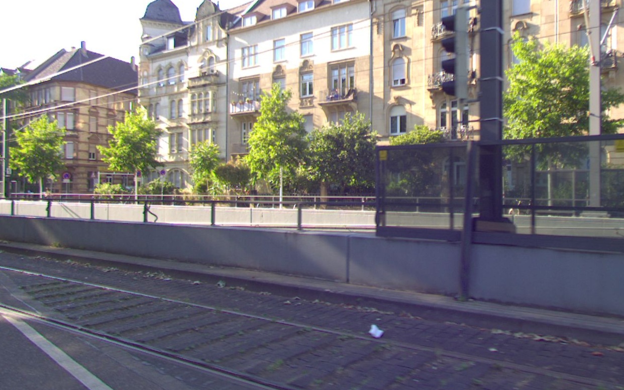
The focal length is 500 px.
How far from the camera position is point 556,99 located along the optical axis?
21.0 metres

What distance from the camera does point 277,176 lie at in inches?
1401

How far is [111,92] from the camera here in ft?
243

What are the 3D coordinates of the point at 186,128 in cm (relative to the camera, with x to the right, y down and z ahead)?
(-1280, -664, 5210)

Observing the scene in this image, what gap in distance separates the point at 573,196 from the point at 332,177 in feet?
89.3

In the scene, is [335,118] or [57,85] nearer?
[335,118]

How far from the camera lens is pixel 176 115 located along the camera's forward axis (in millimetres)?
53180

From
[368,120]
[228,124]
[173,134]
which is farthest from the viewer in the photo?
[173,134]

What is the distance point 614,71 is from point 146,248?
28321 mm

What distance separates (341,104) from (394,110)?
4269 millimetres

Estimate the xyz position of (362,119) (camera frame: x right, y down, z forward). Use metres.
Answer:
(3.93, -5.73, 38.58)

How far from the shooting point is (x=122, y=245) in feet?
34.1

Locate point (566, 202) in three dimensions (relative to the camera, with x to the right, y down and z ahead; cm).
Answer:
(276, 8, 527)

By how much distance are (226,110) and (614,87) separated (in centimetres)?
3282

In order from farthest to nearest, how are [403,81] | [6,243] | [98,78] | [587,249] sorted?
[98,78], [403,81], [6,243], [587,249]

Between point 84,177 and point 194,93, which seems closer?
point 194,93

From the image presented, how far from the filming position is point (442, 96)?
34.3m

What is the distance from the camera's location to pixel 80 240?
11.3m

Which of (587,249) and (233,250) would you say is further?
(233,250)

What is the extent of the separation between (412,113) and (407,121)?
252 inches

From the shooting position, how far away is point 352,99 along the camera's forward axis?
38984mm

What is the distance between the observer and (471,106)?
108 feet

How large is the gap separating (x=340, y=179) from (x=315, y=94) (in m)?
11.7
